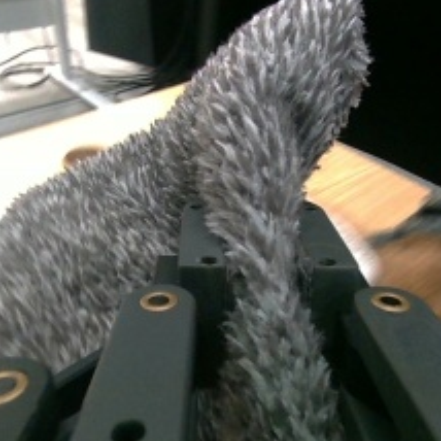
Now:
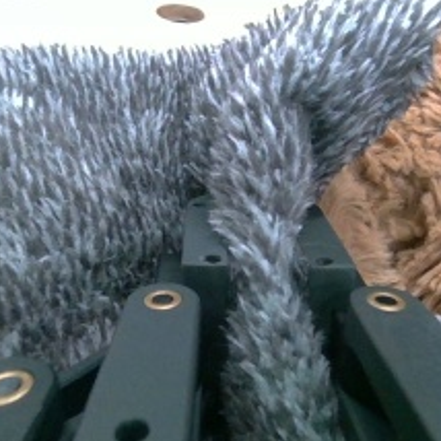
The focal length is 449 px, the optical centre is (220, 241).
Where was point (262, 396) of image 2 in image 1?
moved
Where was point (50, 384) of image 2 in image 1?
on the gripper
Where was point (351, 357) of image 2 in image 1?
on the gripper
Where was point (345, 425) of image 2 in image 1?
on the gripper
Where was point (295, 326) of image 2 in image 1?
moved
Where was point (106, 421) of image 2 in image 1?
on the gripper
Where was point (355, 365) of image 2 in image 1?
on the gripper
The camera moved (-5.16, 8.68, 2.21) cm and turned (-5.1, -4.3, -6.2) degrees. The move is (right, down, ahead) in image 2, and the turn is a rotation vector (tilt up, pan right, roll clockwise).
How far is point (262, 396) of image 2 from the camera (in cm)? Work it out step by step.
Match in image 1: it moved, so can't triangulate
Depth ≈ 7.7 cm
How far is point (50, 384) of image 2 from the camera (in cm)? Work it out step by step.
Match in image 1: it moves with the camera, so can't triangulate
Depth ≈ 6.1 cm
